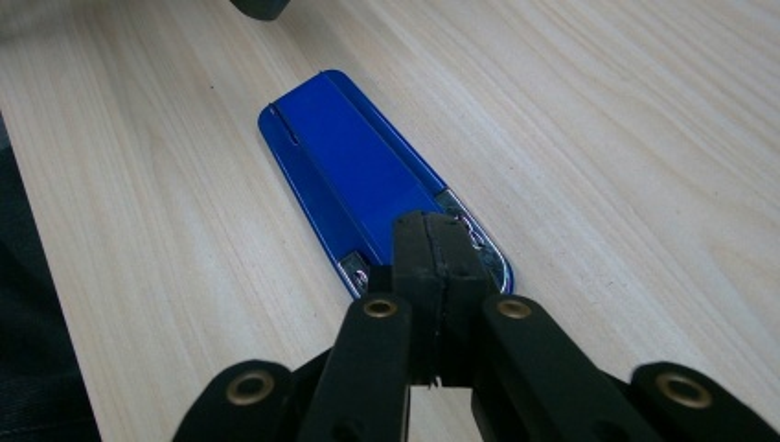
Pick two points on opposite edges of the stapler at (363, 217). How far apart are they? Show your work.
True span: about 5.5 cm
Endpoints: (324, 248), (429, 167)
Span in the image = sqrt((429 - 324)^2 + (248 - 167)^2) = 133 px
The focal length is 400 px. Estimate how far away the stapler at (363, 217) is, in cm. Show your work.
Depth = focal length * true span / span in the image = 400 * 5.5 / 133 = 16.5 cm
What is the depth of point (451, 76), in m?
0.193
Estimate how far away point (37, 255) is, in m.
0.218
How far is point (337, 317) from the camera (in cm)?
16.2
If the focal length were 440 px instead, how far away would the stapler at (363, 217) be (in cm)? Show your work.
Depth = focal length * true span / span in the image = 440 * 5.5 / 133 = 18.2 cm
